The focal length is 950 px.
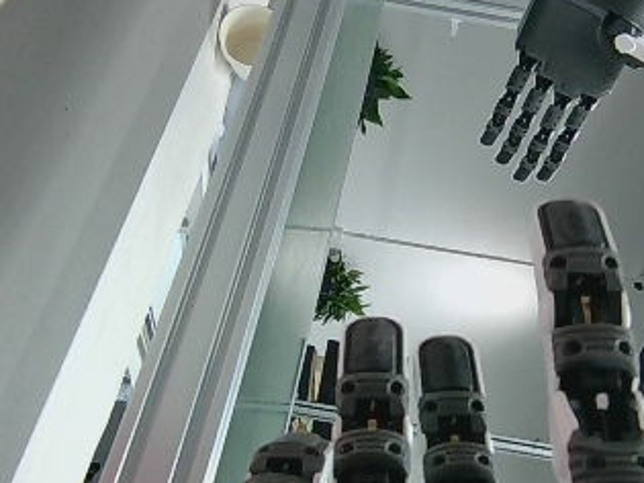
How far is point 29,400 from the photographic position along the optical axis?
730 mm

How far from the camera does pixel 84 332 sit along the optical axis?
2.745 feet

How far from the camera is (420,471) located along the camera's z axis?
0.764 ft

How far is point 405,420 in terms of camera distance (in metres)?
0.22

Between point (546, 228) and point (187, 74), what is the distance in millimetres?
878

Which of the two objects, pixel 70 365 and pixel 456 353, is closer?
pixel 456 353

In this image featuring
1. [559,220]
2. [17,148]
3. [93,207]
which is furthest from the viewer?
[93,207]

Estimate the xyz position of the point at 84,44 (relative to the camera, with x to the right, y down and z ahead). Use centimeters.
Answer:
(-17.6, -14.7, 73.2)

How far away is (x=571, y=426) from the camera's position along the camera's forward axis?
6.95 inches

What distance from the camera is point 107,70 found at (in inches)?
30.94

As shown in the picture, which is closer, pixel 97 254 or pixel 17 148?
pixel 17 148

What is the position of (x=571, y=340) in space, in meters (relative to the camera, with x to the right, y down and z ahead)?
(0.050, 0.020, 0.186)

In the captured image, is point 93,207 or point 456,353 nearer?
point 456,353

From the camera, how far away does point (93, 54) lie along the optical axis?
749 mm

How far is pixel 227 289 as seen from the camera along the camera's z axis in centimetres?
44.0

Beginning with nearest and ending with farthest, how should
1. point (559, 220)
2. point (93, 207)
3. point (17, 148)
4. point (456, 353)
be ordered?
point (559, 220)
point (456, 353)
point (17, 148)
point (93, 207)

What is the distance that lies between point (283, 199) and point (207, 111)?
2.293 ft

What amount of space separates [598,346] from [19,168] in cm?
53.7

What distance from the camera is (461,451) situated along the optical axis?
22.1 cm

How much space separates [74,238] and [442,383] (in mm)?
585

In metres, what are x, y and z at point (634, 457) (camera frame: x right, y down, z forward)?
(0.057, 0.039, 0.168)

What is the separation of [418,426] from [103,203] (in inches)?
24.71

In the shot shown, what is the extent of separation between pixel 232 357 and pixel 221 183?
0.11m
